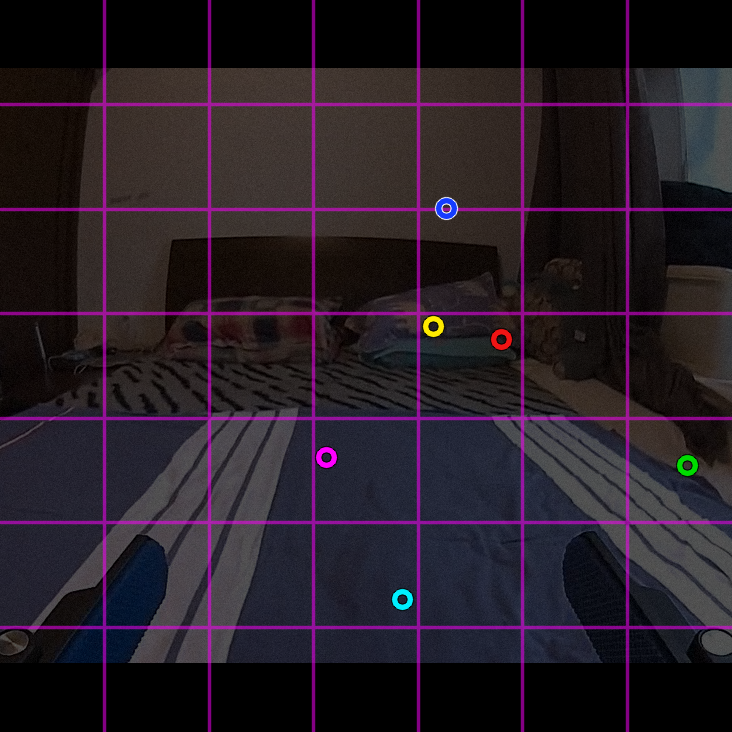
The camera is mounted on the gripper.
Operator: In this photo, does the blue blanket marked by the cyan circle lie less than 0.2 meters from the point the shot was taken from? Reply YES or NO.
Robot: NO.
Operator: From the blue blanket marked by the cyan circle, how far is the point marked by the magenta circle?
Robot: Roughly 0.42 meters.
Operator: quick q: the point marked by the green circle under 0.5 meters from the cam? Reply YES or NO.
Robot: NO.
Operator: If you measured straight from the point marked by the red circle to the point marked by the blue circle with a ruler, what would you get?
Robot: Roughly 0.70 meters.
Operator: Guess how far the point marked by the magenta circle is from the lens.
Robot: Roughly 0.83 meters.
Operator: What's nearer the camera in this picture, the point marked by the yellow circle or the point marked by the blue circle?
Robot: The point marked by the yellow circle.
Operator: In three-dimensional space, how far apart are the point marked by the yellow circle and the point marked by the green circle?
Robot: Roughly 1.06 meters.
